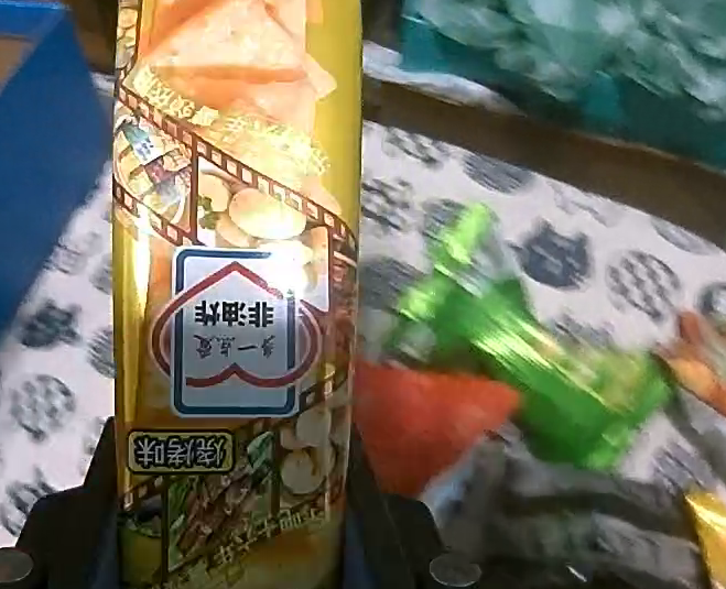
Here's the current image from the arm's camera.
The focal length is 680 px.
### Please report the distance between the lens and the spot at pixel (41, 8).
The spot at pixel (41, 8) sits about 29.5 cm away.

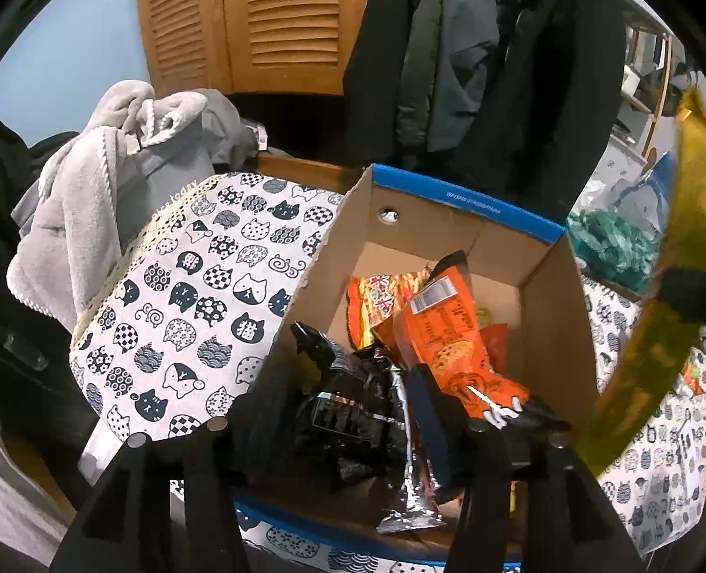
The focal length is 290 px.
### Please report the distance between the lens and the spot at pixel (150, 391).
The spot at pixel (150, 391) sits about 23.0 cm away.

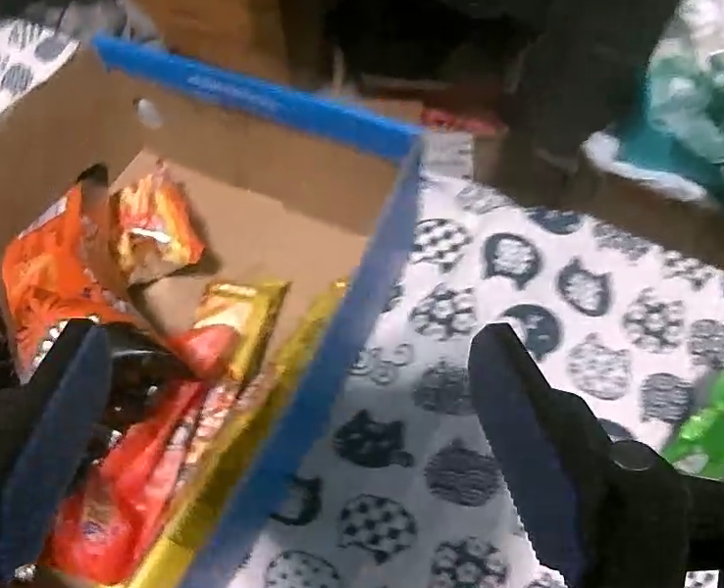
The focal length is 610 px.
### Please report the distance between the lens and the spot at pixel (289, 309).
The spot at pixel (289, 309) sits about 36.8 cm away.

